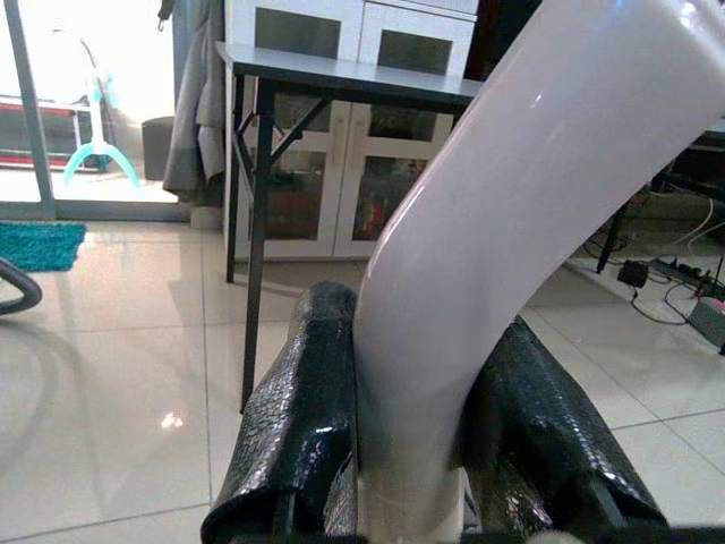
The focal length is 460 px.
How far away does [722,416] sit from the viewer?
1.081 m

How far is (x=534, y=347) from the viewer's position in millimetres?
68

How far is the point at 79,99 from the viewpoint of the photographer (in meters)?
1.465

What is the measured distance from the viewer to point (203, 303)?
3.973 feet

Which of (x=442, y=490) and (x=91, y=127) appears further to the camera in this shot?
(x=91, y=127)

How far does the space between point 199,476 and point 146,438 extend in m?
0.132

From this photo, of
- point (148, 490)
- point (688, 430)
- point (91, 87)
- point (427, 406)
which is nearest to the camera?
point (427, 406)

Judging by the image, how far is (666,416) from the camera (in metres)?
1.051

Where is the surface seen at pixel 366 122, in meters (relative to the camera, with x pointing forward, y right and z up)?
(1.288, 0.017, 0.402)

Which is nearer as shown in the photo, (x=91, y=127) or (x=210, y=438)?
(x=210, y=438)

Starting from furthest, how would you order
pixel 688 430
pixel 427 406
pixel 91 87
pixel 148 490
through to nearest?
pixel 91 87 > pixel 688 430 > pixel 148 490 > pixel 427 406

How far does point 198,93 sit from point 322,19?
451 millimetres

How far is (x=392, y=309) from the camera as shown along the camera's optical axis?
0.209 feet

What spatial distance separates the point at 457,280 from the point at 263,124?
0.710m

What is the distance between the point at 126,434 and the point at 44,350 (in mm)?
313

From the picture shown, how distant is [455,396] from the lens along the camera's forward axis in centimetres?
6.7

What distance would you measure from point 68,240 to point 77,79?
507 mm

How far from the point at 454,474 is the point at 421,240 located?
42 mm

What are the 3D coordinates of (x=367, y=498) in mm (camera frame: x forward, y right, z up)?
(81, 1, -41)

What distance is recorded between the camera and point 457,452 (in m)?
0.074

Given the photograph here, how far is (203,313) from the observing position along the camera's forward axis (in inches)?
46.10

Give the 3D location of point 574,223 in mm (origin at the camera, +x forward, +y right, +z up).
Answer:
(61, 29, 6)

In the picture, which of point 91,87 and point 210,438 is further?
point 91,87
